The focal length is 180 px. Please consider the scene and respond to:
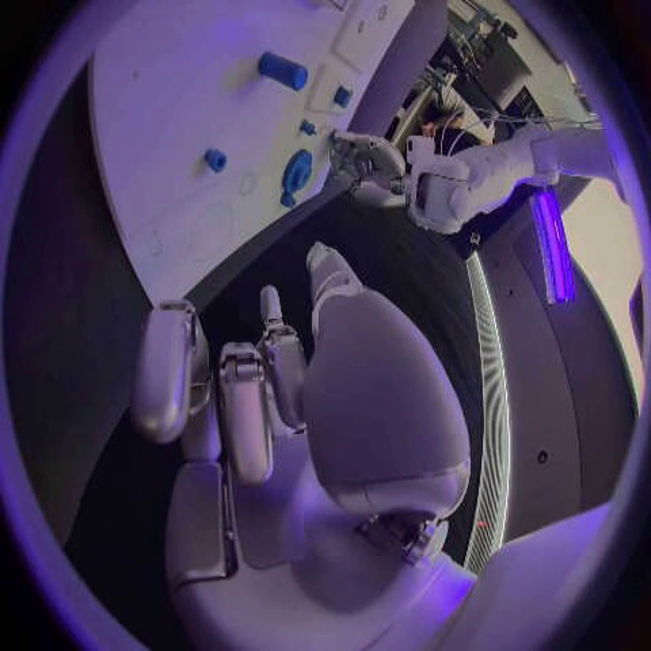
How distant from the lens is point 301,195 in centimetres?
34.0

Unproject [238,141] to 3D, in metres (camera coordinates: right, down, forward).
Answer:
(-0.077, -0.137, 0.127)

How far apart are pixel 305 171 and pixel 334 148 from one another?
10.7 centimetres

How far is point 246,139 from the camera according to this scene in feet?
0.43

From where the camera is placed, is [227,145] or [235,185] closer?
[227,145]

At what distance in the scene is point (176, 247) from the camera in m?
0.14

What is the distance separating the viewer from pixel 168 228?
12.0 cm

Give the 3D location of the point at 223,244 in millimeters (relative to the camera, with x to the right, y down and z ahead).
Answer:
(-130, -86, 215)

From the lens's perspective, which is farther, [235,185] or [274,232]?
[274,232]

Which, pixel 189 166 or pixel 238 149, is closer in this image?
pixel 189 166

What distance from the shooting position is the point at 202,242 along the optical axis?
17.6 centimetres

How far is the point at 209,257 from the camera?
7.99 inches

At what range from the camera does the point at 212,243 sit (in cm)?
19.2

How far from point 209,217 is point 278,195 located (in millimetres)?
134

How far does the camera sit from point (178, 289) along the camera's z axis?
0.585 feet

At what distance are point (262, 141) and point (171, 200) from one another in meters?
0.11

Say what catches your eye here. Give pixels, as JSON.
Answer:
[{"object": "board", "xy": [162, 96]}]
